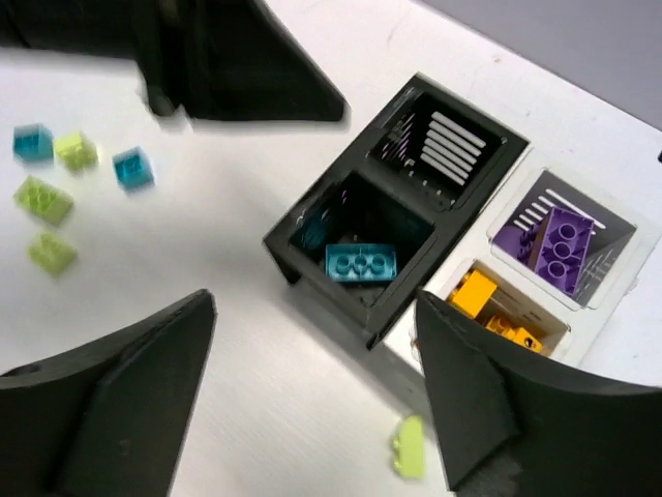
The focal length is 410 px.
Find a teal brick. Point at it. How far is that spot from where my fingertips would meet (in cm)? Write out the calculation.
Where the fingertips would meet: pixel (314, 299), depth ≈ 14.9 cm
Teal brick: pixel (362, 262), depth ≈ 37.0 cm
Ahead = object depth - fingertip depth = 37.0 - 14.9 = 22.1 cm
Right of the fingertips ≈ 3.5 cm
Down from the fingertips ≈ -0.9 cm
Distance = √(ahead² + right² + down²) = √(22.1² + 3.5² + (-0.9)²) = 22.4 cm
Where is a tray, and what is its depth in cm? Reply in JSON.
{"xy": [455, 271], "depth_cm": 27.6}
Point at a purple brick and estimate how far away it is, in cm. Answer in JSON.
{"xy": [562, 244], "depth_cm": 30.1}
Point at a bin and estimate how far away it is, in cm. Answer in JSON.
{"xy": [310, 264], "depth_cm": 28.2}
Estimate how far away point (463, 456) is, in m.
0.099
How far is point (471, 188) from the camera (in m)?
0.293
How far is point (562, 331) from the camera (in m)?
0.268
